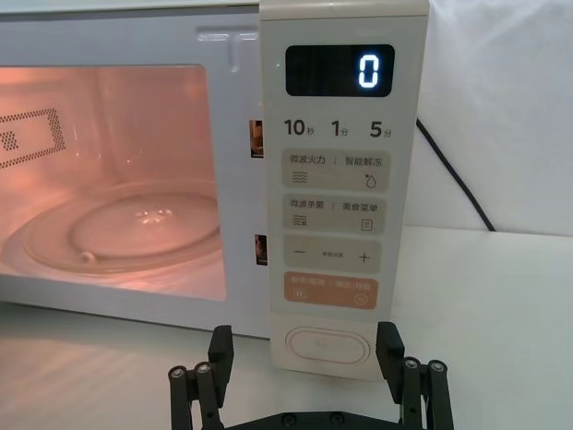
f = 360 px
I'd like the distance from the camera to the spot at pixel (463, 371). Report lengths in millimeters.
279 millimeters
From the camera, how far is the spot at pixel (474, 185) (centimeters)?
46.8 centimeters
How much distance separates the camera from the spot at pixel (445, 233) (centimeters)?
48.2 centimeters
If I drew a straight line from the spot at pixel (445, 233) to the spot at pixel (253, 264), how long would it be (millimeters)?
324 millimeters
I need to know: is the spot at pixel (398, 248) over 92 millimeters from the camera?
Yes
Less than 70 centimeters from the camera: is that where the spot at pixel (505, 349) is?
Yes
